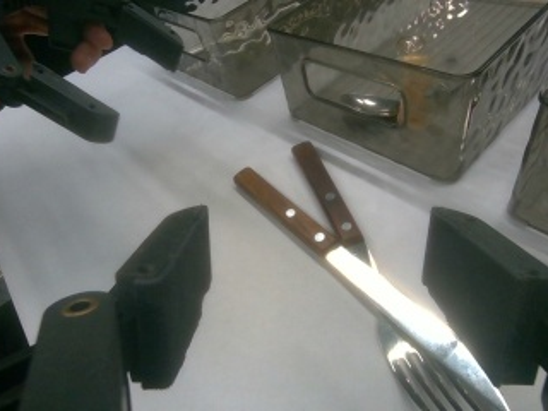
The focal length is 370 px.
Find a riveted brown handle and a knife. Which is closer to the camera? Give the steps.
Riveted brown handle: at (269, 199), depth ≈ 24.5 cm
Knife: at (418, 326), depth ≈ 17.5 cm
Compare the depths: 17.5 < 24.5
Answer: knife
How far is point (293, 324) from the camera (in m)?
0.195
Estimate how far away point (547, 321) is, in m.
0.068
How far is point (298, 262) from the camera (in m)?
0.220
